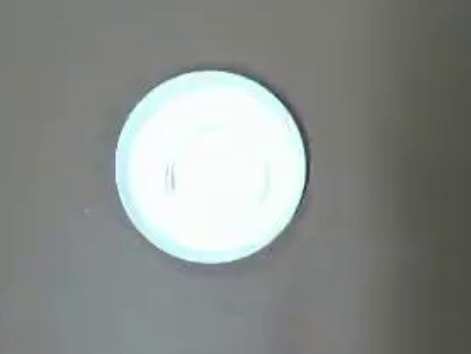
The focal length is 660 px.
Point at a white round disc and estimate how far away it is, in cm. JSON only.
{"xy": [211, 157], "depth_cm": 65.4}
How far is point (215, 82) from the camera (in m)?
0.64
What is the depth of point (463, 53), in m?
0.64
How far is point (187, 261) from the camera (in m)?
0.67
